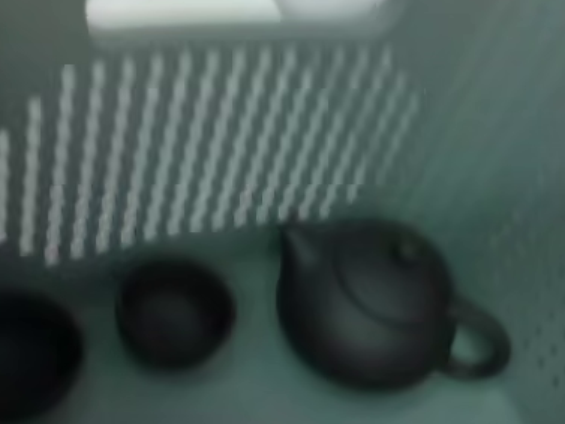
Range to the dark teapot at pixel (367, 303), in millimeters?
356 millimeters

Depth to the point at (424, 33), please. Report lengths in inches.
13.4 inches

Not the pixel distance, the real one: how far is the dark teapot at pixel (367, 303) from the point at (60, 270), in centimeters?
12.0 centimeters

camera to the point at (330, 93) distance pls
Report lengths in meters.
0.347 meters

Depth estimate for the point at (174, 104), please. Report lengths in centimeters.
31.9 centimeters

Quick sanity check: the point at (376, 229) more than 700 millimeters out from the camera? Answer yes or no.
No

